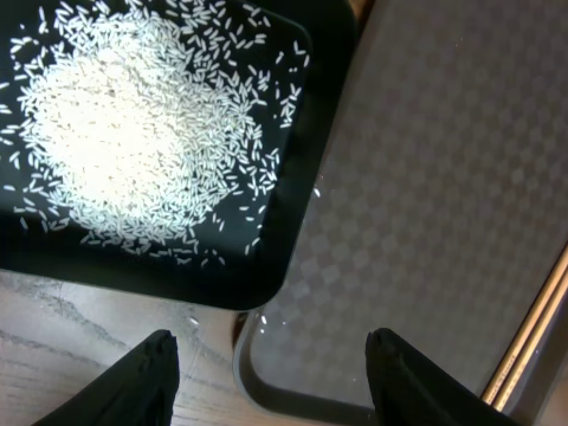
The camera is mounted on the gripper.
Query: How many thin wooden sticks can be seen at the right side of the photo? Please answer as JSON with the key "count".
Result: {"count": 2}
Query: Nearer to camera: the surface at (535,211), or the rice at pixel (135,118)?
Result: the rice at pixel (135,118)
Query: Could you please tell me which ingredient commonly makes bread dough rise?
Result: Yeast
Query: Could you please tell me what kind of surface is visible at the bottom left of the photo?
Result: A wood-grain surface
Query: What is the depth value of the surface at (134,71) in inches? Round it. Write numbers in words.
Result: eight inches
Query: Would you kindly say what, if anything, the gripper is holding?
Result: The gripper's fingers are open, and nothing appears to be held between them.
